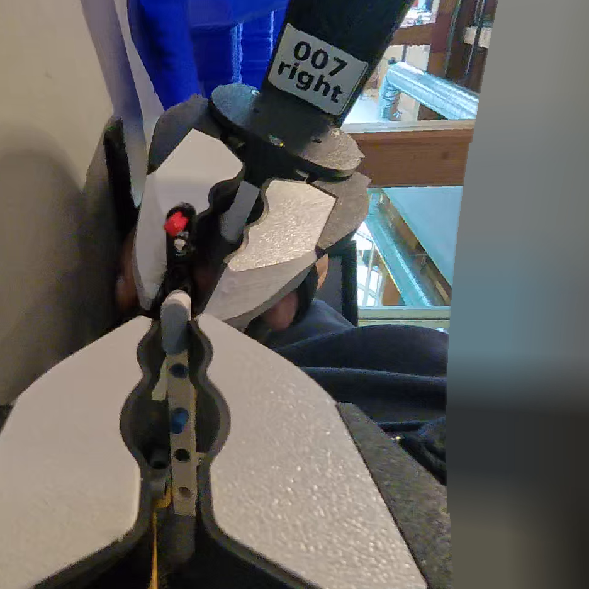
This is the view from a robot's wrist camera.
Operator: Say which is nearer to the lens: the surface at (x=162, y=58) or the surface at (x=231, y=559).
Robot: That would be the surface at (x=231, y=559).
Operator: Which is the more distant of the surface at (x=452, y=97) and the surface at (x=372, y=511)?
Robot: Looks like the surface at (x=452, y=97).
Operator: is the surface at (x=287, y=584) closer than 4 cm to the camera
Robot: No
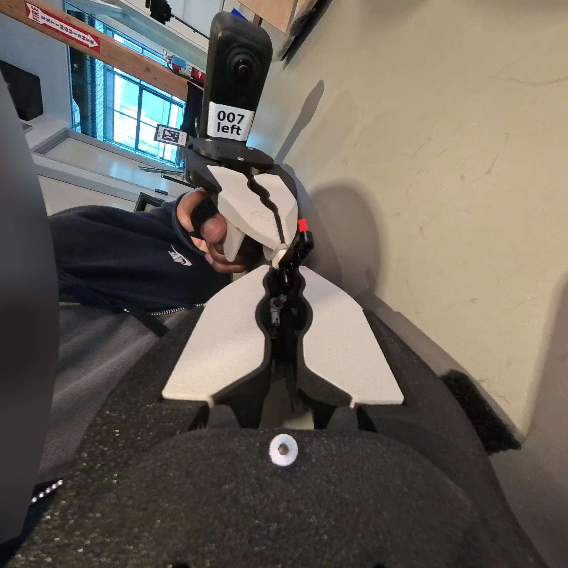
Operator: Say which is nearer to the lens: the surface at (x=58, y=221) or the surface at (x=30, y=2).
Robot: That would be the surface at (x=58, y=221).
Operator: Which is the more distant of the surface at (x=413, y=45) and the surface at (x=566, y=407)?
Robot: Looks like the surface at (x=413, y=45).
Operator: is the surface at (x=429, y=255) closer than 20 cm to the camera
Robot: Yes
